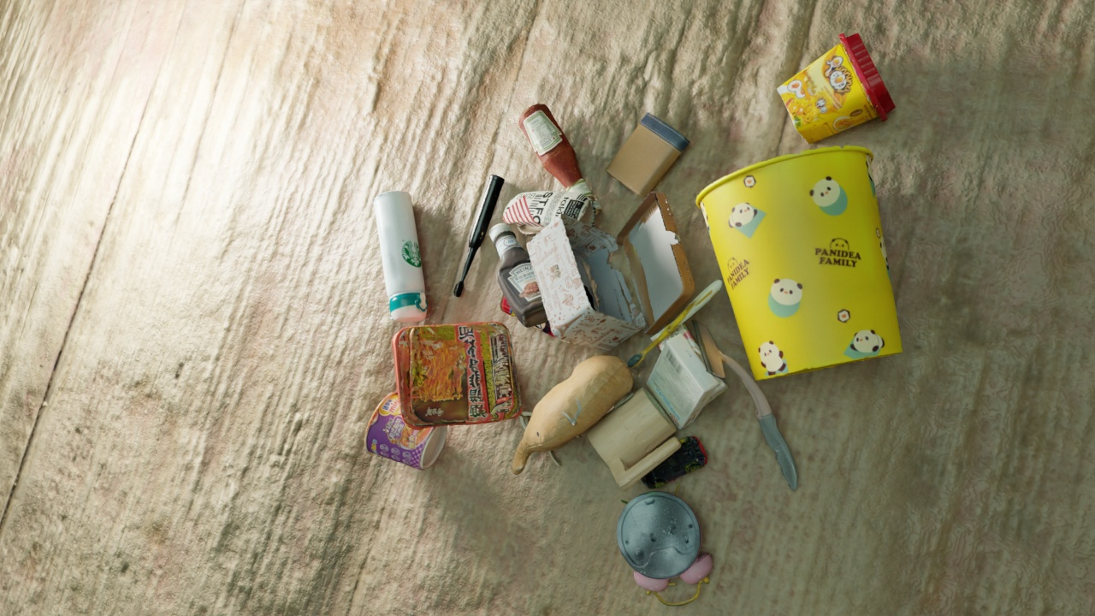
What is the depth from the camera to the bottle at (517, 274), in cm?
121.7
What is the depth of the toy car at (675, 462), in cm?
112.3
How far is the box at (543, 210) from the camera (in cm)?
124.0
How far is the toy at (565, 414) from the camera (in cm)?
112.2
